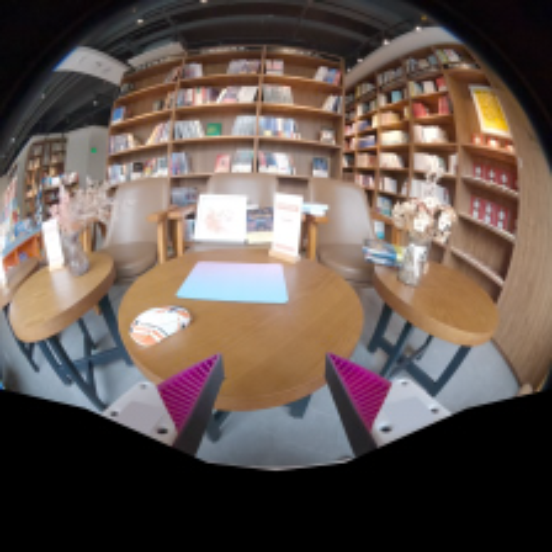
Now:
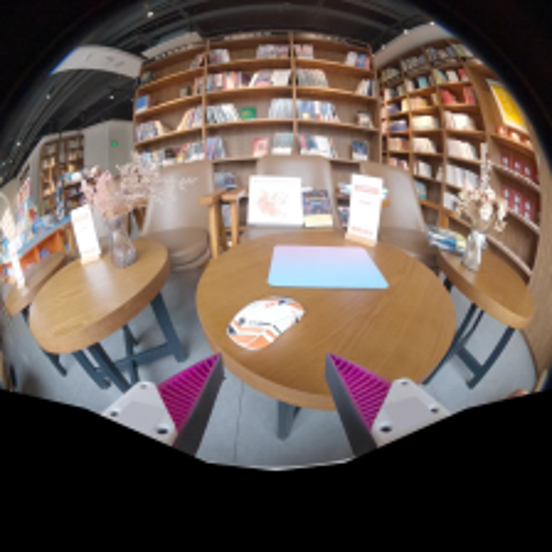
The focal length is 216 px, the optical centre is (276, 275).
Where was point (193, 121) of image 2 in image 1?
[161, 136]
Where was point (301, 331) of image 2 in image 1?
[185, 335]
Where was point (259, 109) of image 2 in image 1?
[225, 125]
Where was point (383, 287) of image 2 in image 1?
[282, 301]
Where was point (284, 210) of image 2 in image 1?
[229, 227]
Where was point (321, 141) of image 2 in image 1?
[280, 158]
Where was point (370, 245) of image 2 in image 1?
[292, 261]
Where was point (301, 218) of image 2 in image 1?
[244, 235]
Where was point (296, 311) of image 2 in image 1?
[182, 318]
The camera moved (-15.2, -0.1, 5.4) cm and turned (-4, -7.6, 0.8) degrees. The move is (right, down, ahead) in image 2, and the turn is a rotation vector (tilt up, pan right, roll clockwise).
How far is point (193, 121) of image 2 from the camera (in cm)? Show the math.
Match in image 1: (161, 136)
Lens distortion: too large to triangulate
Estimated depth ≈ 156.2 cm
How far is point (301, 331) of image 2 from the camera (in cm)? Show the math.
Match in image 1: (185, 335)
Lens distortion: too large to triangulate
Estimated depth ≈ 32.6 cm
